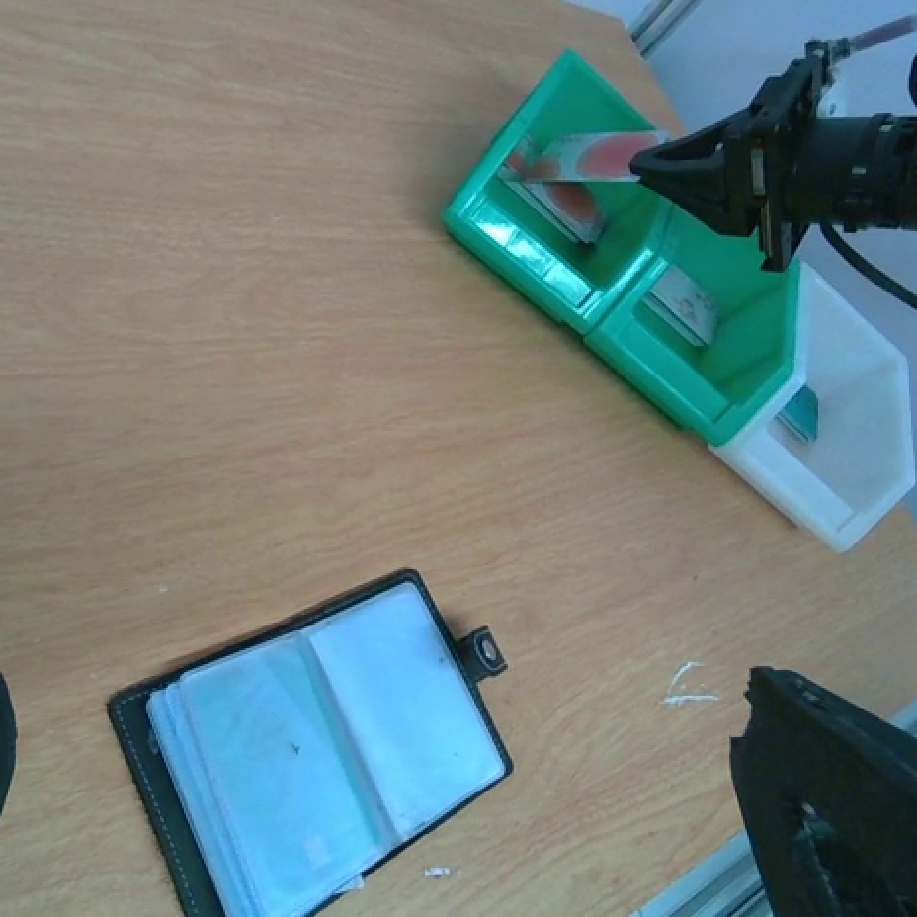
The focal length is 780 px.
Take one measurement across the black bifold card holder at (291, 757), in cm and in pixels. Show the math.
Physical size ≈ 15.0 cm
Opposite edges: (155, 829), (477, 688)
Size in pixels = √((477 - 155)² + (829 - 688)²) = 352 px
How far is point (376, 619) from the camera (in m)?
0.35
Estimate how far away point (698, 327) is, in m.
0.59
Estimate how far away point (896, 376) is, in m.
0.58
